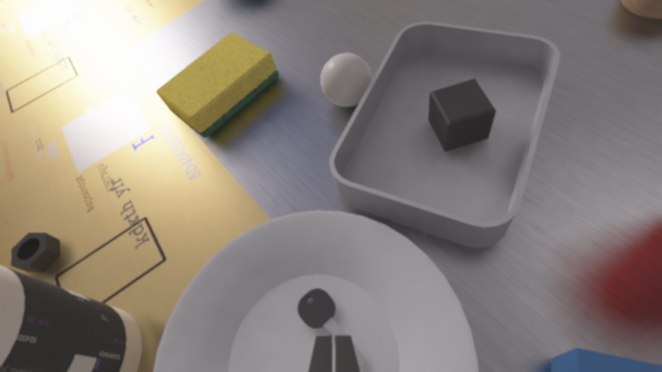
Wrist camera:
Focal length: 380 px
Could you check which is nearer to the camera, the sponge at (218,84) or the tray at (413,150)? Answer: the tray
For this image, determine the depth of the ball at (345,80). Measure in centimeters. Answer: 27.2 cm
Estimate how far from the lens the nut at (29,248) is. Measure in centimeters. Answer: 27.8 cm
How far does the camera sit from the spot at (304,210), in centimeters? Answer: 26.1 cm
